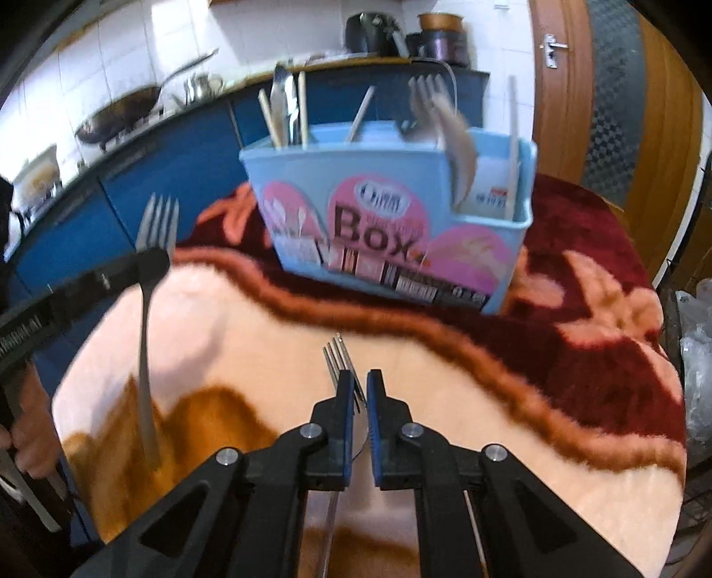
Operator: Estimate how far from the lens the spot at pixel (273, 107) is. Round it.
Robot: 17 centimeters
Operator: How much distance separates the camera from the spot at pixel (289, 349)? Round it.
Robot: 17 centimeters
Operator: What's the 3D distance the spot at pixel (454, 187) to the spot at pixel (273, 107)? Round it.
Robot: 17 centimeters
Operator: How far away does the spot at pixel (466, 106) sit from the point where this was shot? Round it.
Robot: 97 centimeters
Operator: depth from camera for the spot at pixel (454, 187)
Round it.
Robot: 12 centimeters
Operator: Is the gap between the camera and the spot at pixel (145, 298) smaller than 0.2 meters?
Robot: yep
